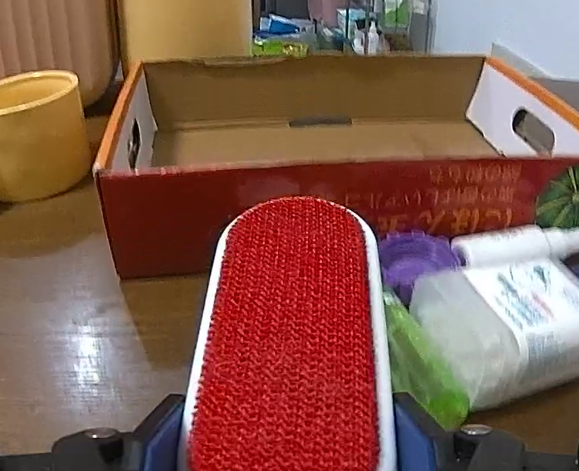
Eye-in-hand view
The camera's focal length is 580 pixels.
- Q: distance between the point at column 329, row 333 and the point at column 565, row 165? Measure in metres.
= 0.241
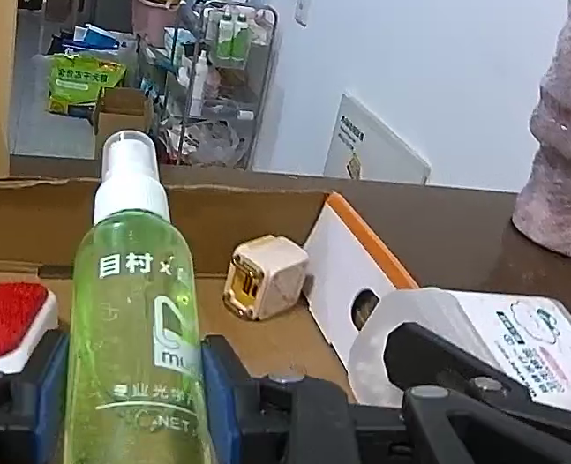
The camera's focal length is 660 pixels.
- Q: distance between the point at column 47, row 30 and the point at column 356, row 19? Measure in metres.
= 2.612
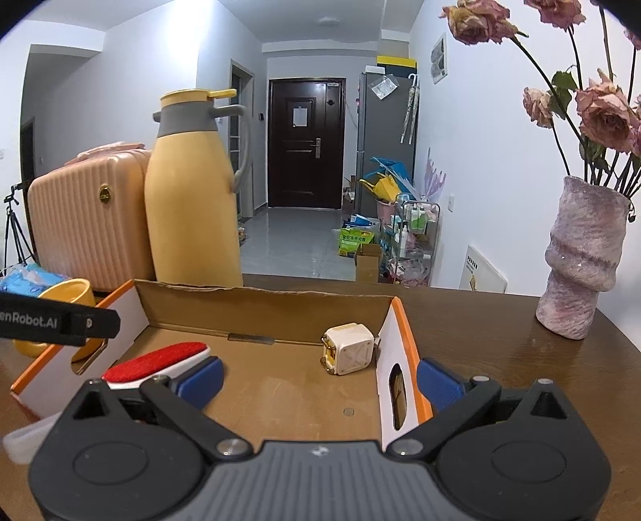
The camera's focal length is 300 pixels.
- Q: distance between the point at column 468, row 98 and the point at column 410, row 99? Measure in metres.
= 1.349
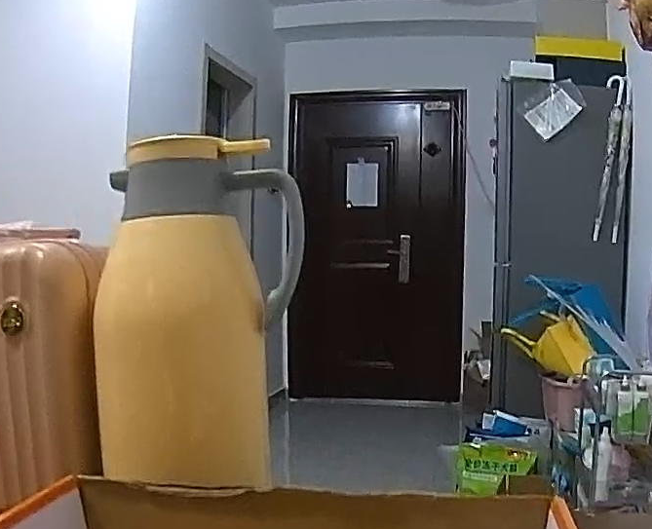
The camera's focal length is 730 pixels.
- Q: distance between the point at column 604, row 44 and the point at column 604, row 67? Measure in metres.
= 0.146
